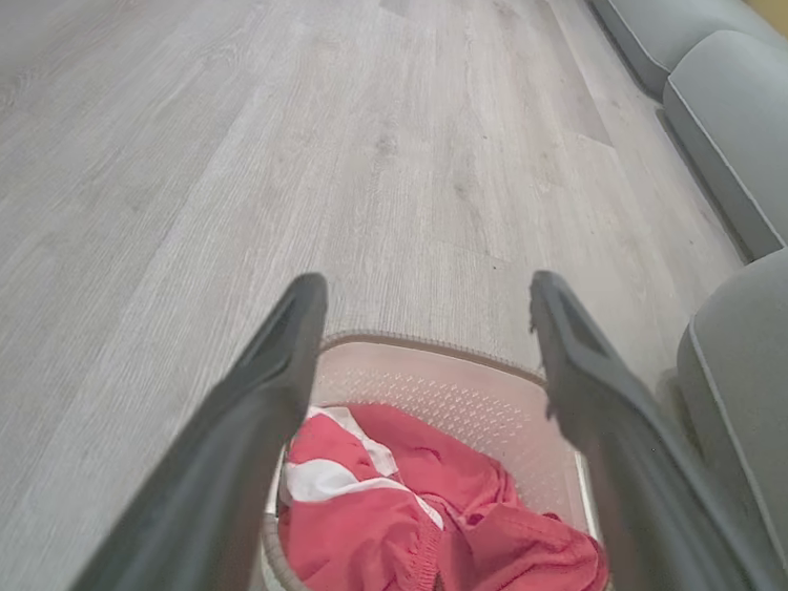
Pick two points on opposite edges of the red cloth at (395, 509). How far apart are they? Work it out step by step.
Real span ≈ 24.1 cm
Endpoints: (289, 499), (572, 528)
Span in pixels = √((572 − 289)² + (528 − 499)²) = 284 px
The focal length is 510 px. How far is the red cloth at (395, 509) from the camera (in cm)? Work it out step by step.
Distance from the camera = focal length × real span ÷ span in pixels = 510 × 24.1 ÷ 284 = 43.3 cm
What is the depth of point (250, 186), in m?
0.80
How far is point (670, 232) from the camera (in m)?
1.25
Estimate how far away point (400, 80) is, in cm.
125.6
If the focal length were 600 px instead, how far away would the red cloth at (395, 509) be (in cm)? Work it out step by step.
Distance from the camera = focal length × real span ÷ span in pixels = 600 × 24.1 ÷ 284 = 50.9 cm
